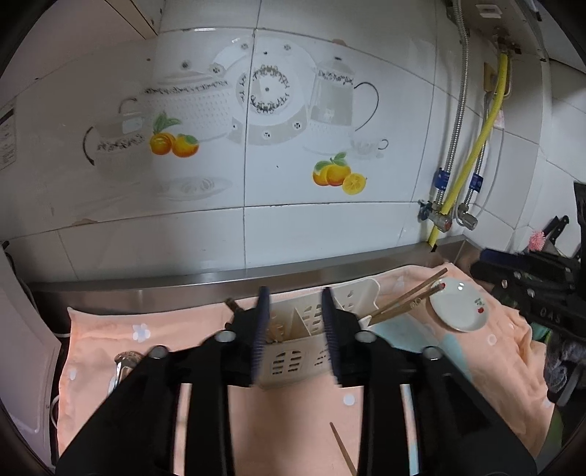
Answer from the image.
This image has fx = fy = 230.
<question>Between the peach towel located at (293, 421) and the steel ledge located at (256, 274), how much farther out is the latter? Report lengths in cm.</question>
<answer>11.7 centimetres.</answer>
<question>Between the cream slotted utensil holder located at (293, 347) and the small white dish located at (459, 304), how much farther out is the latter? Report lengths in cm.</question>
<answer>21.8 centimetres.</answer>
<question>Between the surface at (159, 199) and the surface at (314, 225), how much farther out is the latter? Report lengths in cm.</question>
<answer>10.7 centimetres.</answer>
